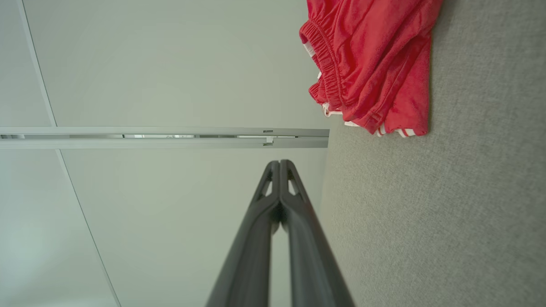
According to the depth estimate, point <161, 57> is 22.3 inches from the camera.
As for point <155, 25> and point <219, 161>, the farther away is point <219, 161>.
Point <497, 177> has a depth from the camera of 4.3 inches.
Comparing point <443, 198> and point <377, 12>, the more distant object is point <377, 12>.
